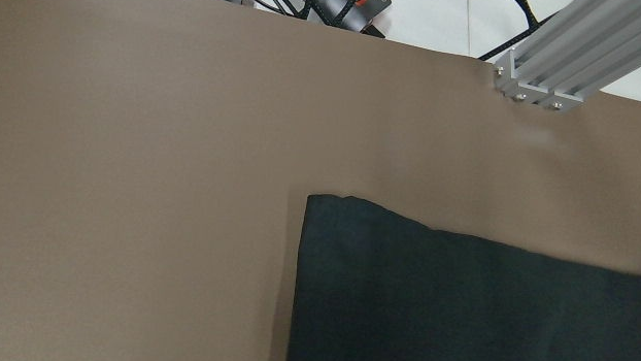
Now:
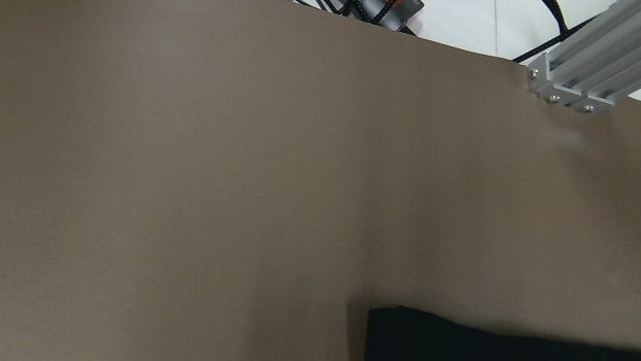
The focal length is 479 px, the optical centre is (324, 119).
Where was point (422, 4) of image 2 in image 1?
[389, 1]
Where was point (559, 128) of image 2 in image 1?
[527, 127]
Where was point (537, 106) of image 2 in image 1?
[503, 105]
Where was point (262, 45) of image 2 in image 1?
[213, 54]
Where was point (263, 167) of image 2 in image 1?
[214, 182]
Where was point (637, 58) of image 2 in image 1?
[601, 54]
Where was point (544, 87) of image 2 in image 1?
[510, 85]
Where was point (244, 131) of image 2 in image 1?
[194, 145]
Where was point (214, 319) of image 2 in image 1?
[161, 343]
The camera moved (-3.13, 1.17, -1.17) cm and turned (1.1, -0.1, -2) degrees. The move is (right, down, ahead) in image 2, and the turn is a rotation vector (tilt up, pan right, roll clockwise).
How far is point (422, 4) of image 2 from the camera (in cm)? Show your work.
Same point in image 1: (389, 1)
Lens distortion: small
Corrected for the turn = (389, 1) rotated by (-1.1, 0.1, 2) degrees = (393, 13)
Parallax in x = 393 − 422 = -29 px
Pixels from centre = 393 − 324 = 69 px
Depth = (focal length × move right − pixels from centre × move ahead) ÷ parallax = (479 × (-3.13) − 69 × (-1.17)) ÷ (-29) = (-1499.27 − (-80.73)) ÷ (-29) = -1418.54 ÷ (-29) = 48.9 cm
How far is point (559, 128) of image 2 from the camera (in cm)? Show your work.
Same point in image 1: (527, 127)
Lens distortion: small
Corrected for the turn = (527, 127) rotated by (-1.1, 0.1, 2) degrees = (528, 143)
Parallax in x = 528 − 559 = -31 px
Pixels from centre = 528 − 324 = 204 px
Depth = (focal length × move right − pixels from centre × move ahead) ÷ parallax = (479 × (-3.13) − 204 × (-1.17)) ÷ (-31) = (-1499.27 − (-238.68)) ÷ (-31) = -1260.59 ÷ (-31) = 40.7 cm
